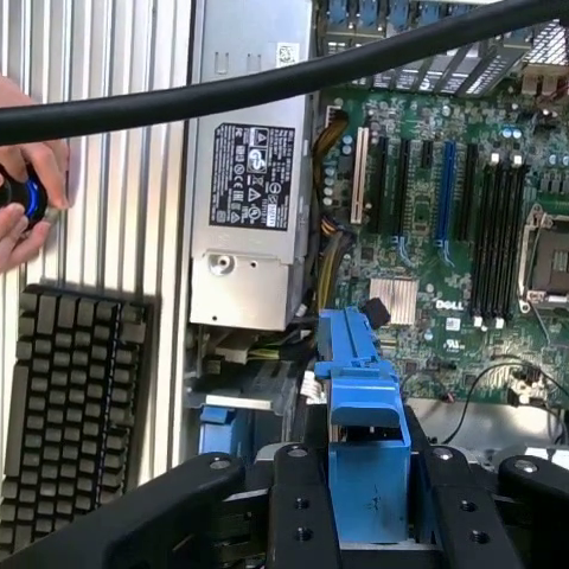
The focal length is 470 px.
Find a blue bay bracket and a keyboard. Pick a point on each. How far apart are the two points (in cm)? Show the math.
Blue bay bracket: pixel (369, 471), depth: about 11.2 cm
Keyboard: pixel (82, 343), depth: about 44.8 cm
Offset in the image plane: about 24.4 cm
Depth offset = 44.8 - 11.2 = 33.6 cm
Straight-line distance = sqrt(offset in the image plane^2 + depth offset^2) = sqrt(24.4^2 + 33.6^2) = 41.5 cm
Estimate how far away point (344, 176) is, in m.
0.440
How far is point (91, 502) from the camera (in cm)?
46.3
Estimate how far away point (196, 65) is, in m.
0.289
